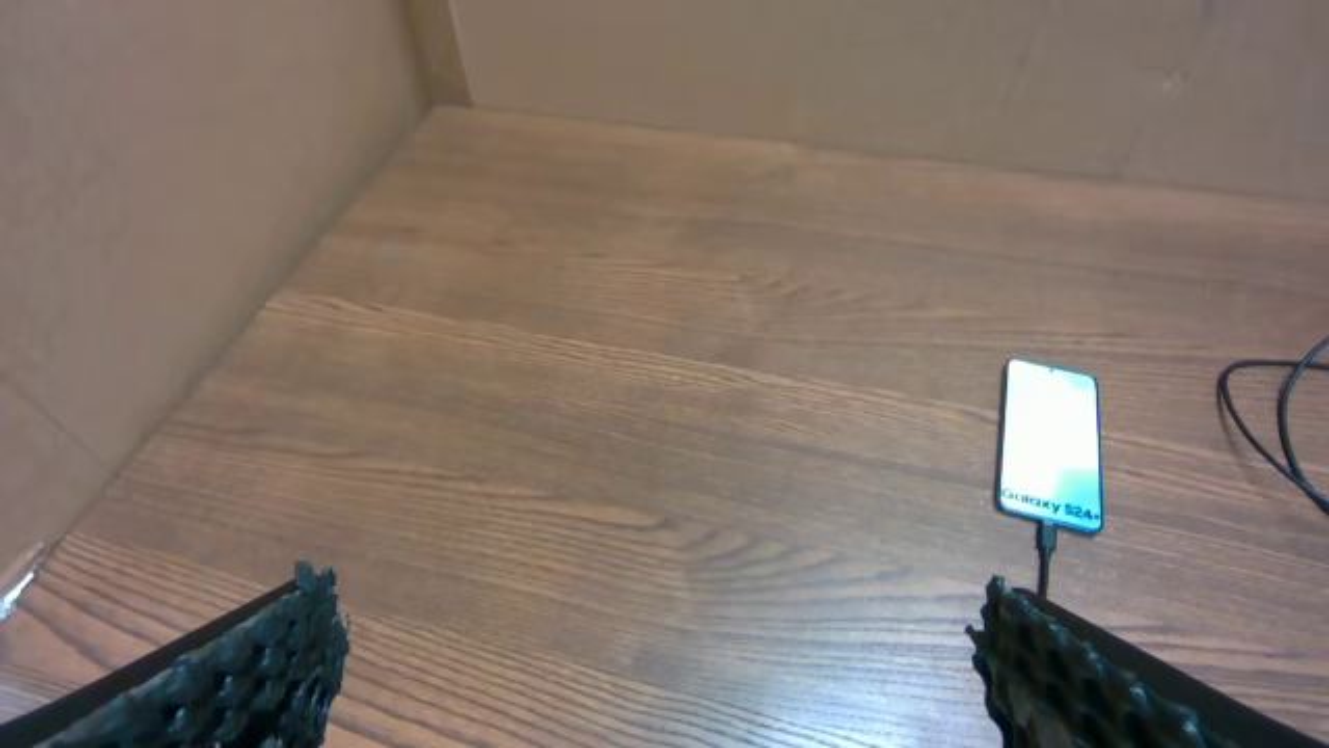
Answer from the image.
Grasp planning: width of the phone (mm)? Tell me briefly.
78 mm or so.
